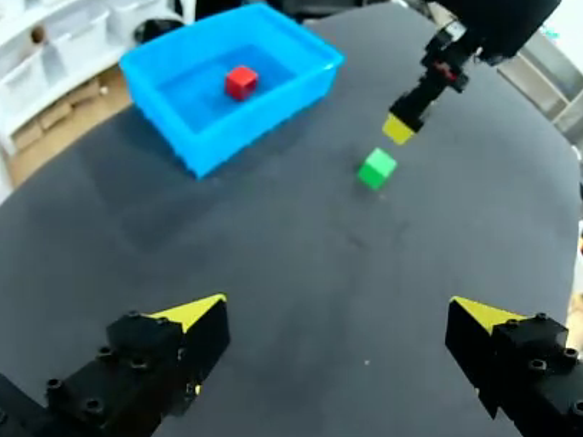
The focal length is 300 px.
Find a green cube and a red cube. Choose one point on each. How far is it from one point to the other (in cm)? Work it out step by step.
Green cube: pixel (379, 164), depth ≈ 34.3 cm
Red cube: pixel (243, 78), depth ≈ 34.3 cm
Gap across the image ≈ 19.6 cm
Depth gap = 34.3 − 34.3 = 0.0 cm
Distance = √(gap across the image² + depth gap²) = √(19.6² + 0.0²) = 19.6 cm
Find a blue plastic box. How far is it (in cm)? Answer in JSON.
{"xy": [175, 74], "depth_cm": 34.0}
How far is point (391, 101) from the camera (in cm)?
46.4
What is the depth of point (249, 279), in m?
0.259
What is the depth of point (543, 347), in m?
0.066
